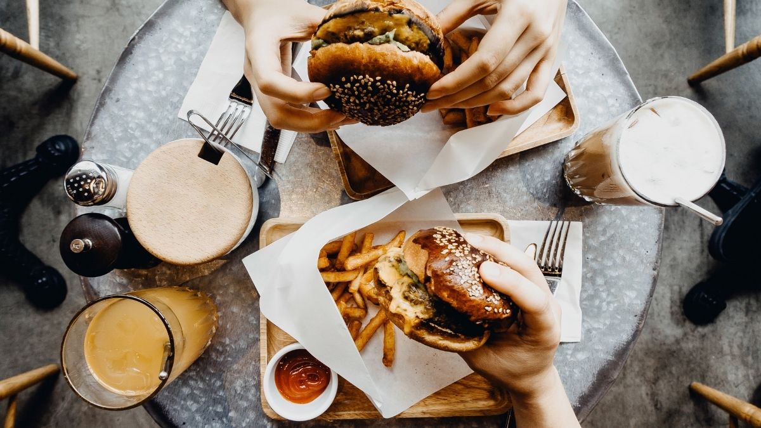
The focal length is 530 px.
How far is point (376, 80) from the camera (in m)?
0.358
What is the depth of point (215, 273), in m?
0.541
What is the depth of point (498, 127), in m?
0.492
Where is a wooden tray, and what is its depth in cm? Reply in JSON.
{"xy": [352, 397], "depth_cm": 52.4}
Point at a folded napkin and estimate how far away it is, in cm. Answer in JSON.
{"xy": [221, 86], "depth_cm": 54.1}
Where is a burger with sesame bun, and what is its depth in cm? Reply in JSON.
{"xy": [441, 291], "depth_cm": 41.2}
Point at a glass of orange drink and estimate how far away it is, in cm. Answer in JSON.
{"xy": [136, 343], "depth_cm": 48.0}
